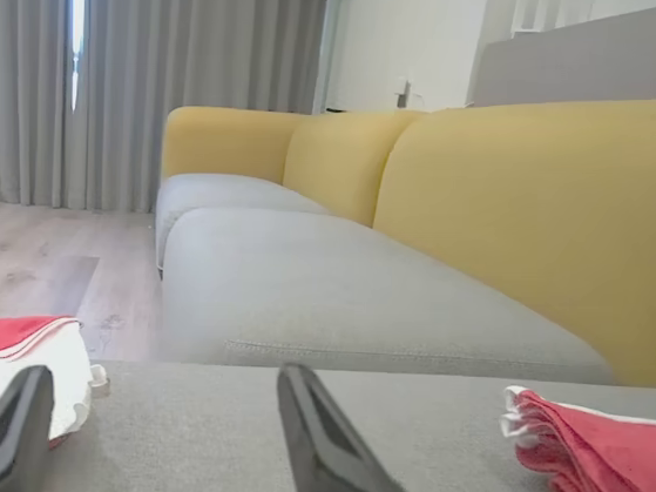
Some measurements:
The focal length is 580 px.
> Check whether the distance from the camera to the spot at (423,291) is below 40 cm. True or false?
False.
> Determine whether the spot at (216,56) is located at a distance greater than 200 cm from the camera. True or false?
True.
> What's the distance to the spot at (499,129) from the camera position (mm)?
1333 mm.
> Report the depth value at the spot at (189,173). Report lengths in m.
2.893 m.
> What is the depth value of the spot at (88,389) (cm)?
26.9 cm.
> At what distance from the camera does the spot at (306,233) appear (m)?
1.298 m.
